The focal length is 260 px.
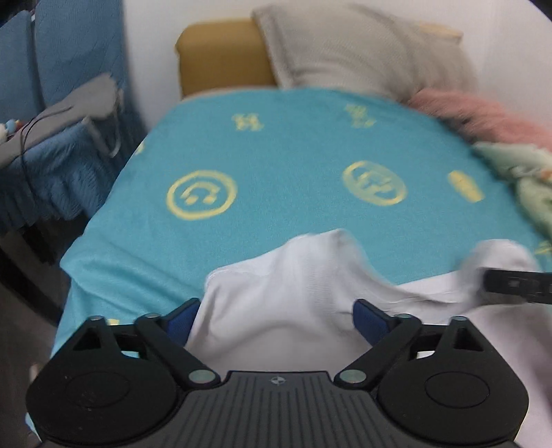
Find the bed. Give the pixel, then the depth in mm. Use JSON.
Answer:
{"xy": [311, 179], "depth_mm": 245}

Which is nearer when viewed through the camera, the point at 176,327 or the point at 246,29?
the point at 176,327

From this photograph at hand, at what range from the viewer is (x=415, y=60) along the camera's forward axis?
0.435 metres

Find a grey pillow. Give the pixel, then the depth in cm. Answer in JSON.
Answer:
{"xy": [362, 52], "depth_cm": 41.9}

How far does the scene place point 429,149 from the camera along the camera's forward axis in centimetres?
33.2

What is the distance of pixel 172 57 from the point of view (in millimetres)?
567

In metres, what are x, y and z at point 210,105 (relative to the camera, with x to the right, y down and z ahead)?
(-0.111, -0.220, 0.369)

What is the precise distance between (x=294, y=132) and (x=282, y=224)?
0.533ft

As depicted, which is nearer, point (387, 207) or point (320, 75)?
point (387, 207)

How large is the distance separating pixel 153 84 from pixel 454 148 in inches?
32.45

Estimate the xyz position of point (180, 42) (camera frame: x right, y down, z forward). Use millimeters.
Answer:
(-238, -479, 451)

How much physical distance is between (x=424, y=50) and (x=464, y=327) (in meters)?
0.671

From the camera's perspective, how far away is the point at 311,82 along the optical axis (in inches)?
16.79

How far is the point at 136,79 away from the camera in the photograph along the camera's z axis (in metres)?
0.608

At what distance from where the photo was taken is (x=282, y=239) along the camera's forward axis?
19.4 centimetres

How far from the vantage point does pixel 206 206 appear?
211mm

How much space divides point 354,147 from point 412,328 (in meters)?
0.261

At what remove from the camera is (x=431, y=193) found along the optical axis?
25.5 centimetres

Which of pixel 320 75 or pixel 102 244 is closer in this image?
pixel 102 244

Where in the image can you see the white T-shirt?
(293, 296)
